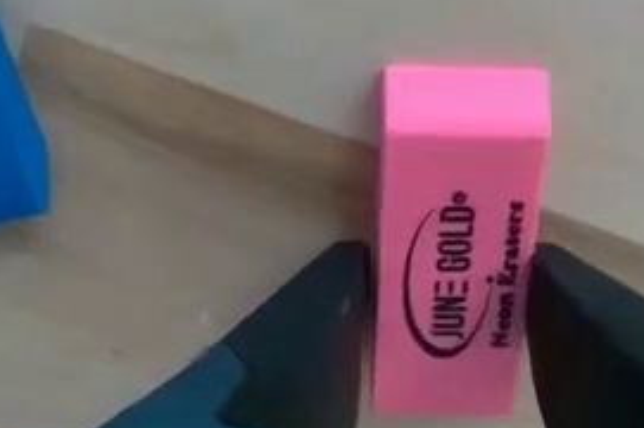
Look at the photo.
The pink eraser is how far from the camera? Use a full sentence. By my estimate, the pink eraser is 9.4 cm from the camera.
width of the pink eraser? Use a full sentence. The pink eraser is approximately 2.0 cm in width.
